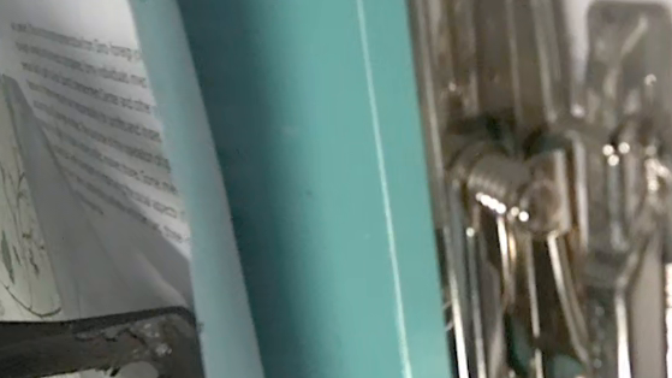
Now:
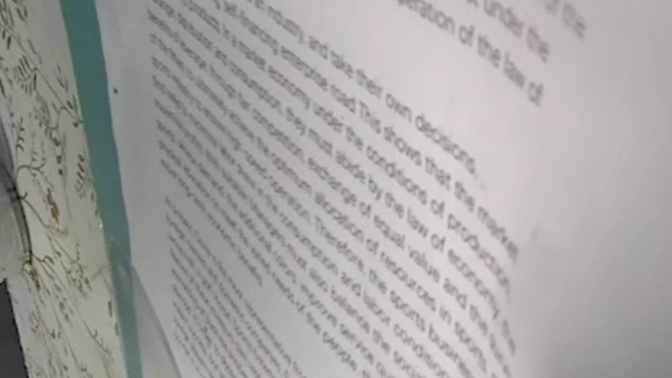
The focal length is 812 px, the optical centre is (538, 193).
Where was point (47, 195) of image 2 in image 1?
out of view
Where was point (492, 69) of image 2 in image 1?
out of view
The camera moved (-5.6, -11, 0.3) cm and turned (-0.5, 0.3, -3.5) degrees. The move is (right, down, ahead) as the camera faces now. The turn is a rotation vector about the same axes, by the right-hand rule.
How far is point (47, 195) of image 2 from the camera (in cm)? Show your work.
In image 1: out of view, so can't triangulate
Estimated depth: about 33.5 cm
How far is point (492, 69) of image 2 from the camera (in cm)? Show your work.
In image 1: out of view, so can't triangulate
Estimated depth: about 10.4 cm
